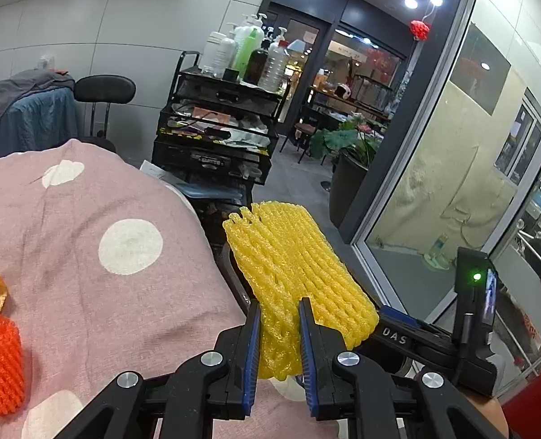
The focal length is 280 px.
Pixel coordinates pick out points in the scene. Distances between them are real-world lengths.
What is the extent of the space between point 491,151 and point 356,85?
2975 mm

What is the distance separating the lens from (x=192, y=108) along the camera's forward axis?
2.397 ft

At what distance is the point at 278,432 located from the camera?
0.467 ft

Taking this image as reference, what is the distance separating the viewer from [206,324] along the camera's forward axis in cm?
20.0

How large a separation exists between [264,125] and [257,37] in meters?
0.340

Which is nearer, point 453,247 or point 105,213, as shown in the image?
point 105,213

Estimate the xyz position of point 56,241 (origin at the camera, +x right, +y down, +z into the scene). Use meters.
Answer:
(-0.219, 0.018, 0.219)

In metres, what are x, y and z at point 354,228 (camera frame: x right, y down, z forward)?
(0.558, 0.053, 1.778)

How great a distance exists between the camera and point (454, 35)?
1.053 metres

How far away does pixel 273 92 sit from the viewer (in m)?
0.798

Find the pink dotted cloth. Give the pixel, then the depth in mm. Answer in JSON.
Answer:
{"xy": [100, 294], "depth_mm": 202}

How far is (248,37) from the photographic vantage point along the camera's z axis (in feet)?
2.666

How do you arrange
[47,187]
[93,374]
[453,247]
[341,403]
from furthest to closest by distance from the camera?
[453,247] → [47,187] → [93,374] → [341,403]

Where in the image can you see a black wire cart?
(217,133)

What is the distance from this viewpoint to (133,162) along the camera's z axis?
126.6cm

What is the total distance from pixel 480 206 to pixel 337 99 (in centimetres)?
275.3

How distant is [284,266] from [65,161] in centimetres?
36.2

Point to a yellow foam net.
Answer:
[296,272]

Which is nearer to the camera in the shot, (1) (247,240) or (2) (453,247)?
(1) (247,240)

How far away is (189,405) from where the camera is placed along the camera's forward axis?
0.054 meters
